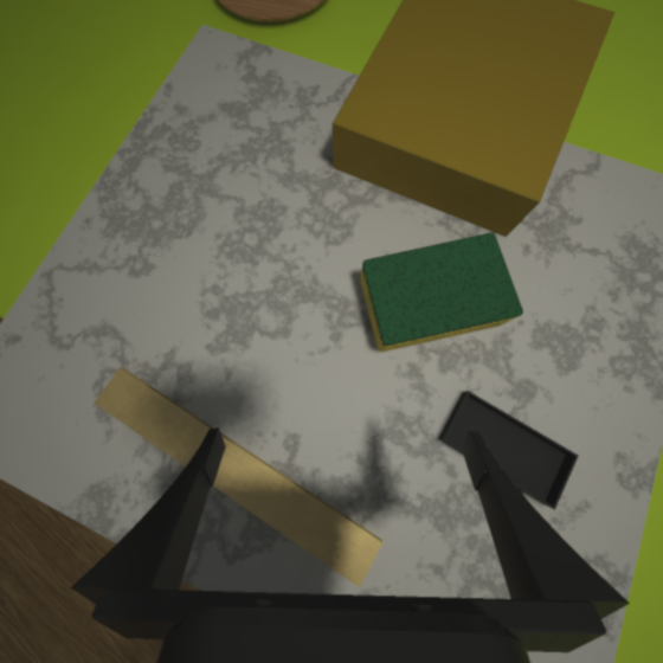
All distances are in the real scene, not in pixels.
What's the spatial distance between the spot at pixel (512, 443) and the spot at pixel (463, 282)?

11.9cm

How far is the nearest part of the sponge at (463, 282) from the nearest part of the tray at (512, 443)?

4.1cm

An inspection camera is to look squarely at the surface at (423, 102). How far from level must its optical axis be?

90°

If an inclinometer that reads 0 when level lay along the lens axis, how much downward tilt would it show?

77°

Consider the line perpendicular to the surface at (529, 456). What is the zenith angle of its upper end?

0°

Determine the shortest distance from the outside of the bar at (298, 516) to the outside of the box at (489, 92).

23.3cm

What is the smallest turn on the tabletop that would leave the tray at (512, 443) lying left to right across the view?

32°

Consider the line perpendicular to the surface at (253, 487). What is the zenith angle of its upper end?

0°

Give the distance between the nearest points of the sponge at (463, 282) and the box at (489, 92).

2.3cm

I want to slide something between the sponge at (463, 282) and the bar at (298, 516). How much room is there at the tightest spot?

11.1cm

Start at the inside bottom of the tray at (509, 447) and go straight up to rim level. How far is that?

1.0cm

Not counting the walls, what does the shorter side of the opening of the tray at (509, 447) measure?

3.6cm

